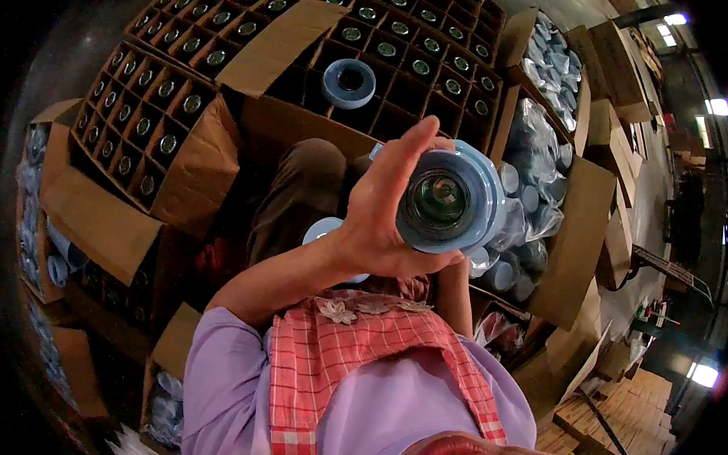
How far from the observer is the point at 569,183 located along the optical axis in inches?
27.67

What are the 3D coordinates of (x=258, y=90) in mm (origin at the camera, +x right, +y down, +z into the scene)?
(-226, -296, 441)

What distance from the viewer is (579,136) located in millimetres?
699

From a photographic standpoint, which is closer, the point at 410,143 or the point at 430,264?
the point at 410,143

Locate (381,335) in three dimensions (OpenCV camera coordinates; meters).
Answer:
(0.018, 0.111, 0.239)

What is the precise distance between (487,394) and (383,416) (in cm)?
12.0

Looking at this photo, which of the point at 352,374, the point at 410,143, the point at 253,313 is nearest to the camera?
the point at 410,143

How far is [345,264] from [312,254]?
0.037 m

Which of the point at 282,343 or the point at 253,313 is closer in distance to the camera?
the point at 282,343

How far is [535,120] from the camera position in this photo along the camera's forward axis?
0.616 meters

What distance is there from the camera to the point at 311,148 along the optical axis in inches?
13.50

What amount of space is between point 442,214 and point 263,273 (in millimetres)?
185

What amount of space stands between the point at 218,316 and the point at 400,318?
20.6cm

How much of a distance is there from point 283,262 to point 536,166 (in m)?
0.784

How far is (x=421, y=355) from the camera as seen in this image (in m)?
0.219

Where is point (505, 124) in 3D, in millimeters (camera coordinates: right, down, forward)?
(433, -317, 626)

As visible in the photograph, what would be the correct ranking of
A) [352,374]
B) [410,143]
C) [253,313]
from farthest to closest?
[253,313] > [352,374] > [410,143]

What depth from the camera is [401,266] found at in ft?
0.621

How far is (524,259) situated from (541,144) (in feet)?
1.291

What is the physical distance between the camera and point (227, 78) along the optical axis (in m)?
0.457

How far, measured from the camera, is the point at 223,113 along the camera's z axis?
19.51 inches

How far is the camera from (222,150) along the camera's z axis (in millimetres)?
534
